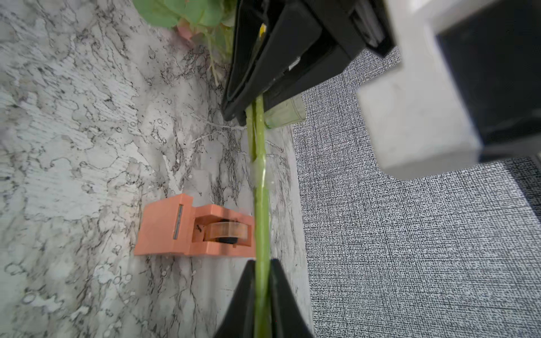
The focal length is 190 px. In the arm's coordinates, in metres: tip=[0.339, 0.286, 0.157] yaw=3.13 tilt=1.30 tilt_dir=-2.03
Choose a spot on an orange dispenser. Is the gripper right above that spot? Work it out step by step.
Orange dispenser: at (181, 229)
Going straight down, the gripper lands at: (119, 280)
Gap right in the image ≈ 0.006 m
Gap up in the image ≈ 0.033 m
Image right, in the arm's axes = (cos(yaw), sin(yaw)) = (cos(3.13), sin(3.13)) = (-1.000, 0.012)
Image up, in the arm's axes = (-sin(yaw), cos(yaw)) = (-0.012, -1.000)
Move = gap right · image right + gap up · image up = 0.006 · (-1.000, 0.012) + 0.033 · (-0.012, -1.000) = (-0.006, -0.033) m
Goal = tip + move = (0.339, 0.286) + (-0.006, -0.033) = (0.333, 0.253) m
Distance to move = √((-0.006)² + (-0.033)²) = 0.034 m
Lined up (within 0.02 m)? 0.034 ≥ 0.02, so no
